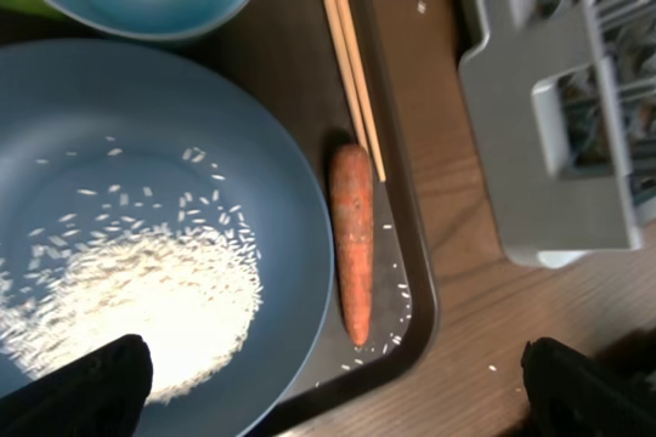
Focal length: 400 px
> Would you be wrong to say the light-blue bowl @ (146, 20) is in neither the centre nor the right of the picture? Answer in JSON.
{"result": "no"}
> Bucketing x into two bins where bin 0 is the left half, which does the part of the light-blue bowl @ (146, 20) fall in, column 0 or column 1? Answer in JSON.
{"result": "column 0"}
